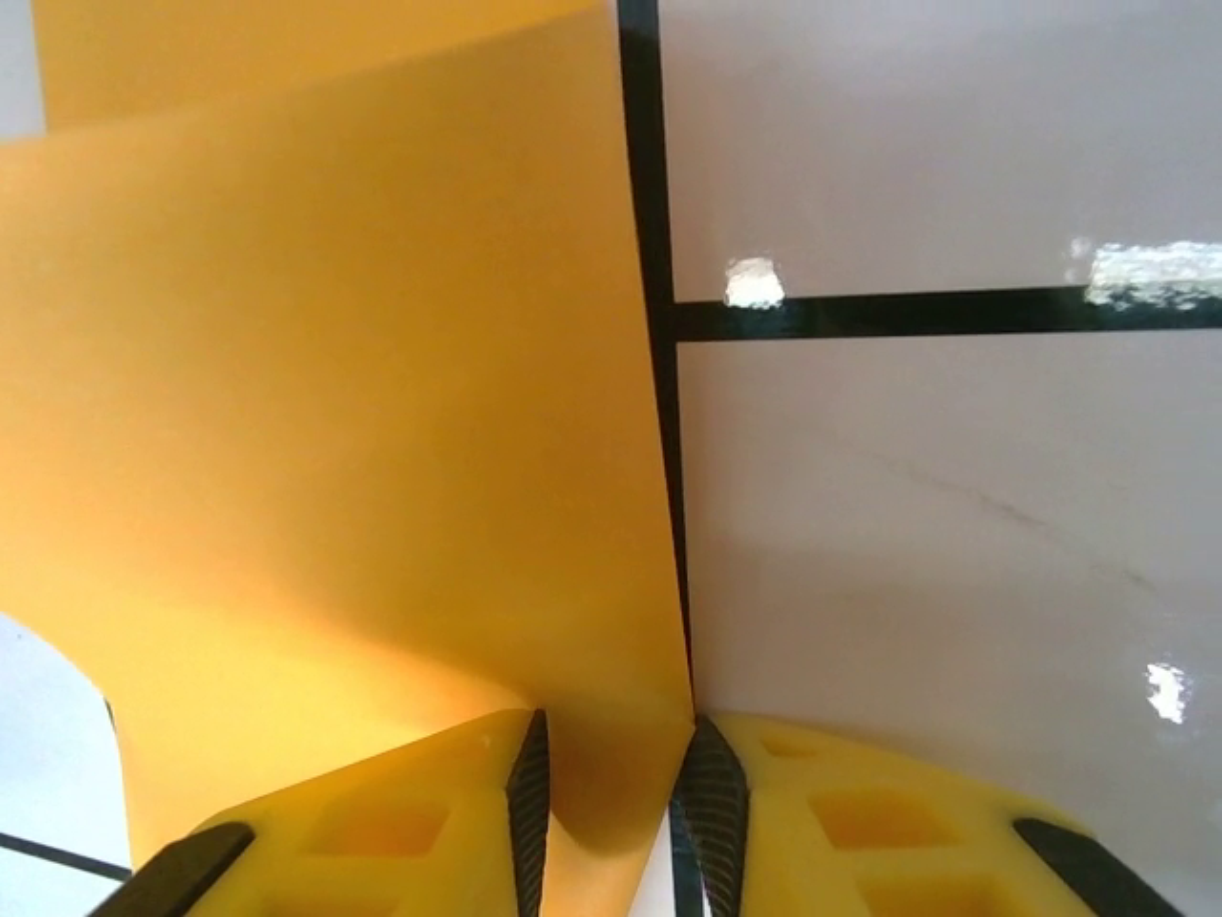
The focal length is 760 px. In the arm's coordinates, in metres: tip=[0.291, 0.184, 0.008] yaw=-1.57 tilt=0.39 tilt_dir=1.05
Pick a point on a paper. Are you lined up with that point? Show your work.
Paper: at (333, 497)
Spot straight below the gripper: (631, 736)
Offset right in the image ~ -0.040 m
Offset up in the image ~ 0.028 m
Image right, in the arm's axes = (cos(yaw), sin(yaw)) = (cos(-1.57), sin(-1.57)) = (0.001, -1.000)
Image up, in the arm's axes = (-sin(yaw), cos(yaw)) = (1.000, 0.001)
Move = offset right * image right + offset up * image up = -0.040 * (0.001, -1.000) + 0.028 * (1.000, 0.001) = (0.028, 0.040) m
Goal = tip + move = (0.291, 0.184) + (0.028, 0.040) = (0.319, 0.224) m
Distance to move = sqrt(0.028**2 + 0.040**2) = 0.049 m
Lined up (within 0.02 m)? 0.049 >= 0.02, so no
